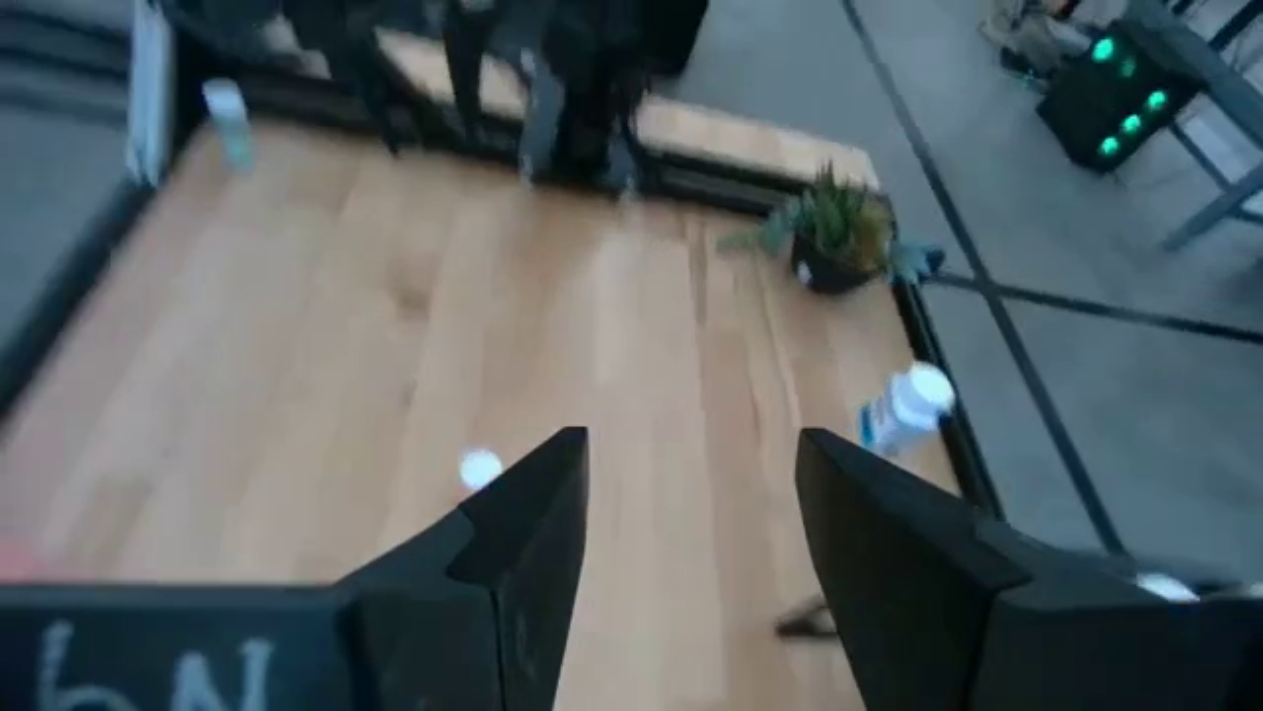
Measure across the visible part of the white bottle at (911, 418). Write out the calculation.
Real size ≈ 4.6 cm
Opposite edges: (886, 393), (927, 434)
Size in the image = √((927 − 886)² + (434 − 393)²) = 58 px
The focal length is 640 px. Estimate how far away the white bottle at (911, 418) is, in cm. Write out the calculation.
Distance from the camera = focal length × real size ÷ size in the image = 640 × 4.6 ÷ 58 = 50.8 cm
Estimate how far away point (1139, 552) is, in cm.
173.8
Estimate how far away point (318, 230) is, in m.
0.555
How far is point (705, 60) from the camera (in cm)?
281.9
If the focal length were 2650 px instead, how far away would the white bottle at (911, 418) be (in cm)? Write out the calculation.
Distance from the camera = focal length × real size ÷ size in the image = 2650 × 4.6 ÷ 58 = 210.2 cm
